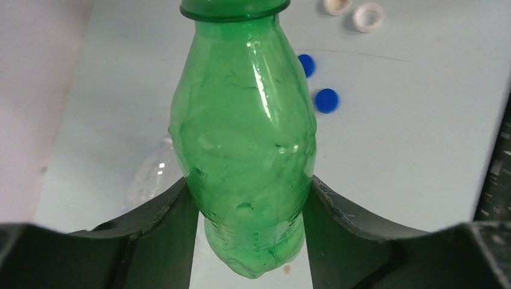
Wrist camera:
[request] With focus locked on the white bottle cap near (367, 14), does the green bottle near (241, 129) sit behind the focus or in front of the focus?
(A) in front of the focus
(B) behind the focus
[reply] A
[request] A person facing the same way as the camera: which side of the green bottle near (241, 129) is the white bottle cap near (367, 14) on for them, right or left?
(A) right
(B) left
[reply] A
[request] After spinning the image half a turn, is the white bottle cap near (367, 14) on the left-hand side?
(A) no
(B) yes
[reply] B
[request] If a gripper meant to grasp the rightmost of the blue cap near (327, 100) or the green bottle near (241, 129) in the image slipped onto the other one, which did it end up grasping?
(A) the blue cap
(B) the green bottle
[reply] B
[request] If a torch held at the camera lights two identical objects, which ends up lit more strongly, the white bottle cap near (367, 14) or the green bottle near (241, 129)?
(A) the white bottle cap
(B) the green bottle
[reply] B
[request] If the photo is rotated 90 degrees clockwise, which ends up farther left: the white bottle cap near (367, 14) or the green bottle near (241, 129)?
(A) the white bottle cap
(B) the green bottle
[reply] B
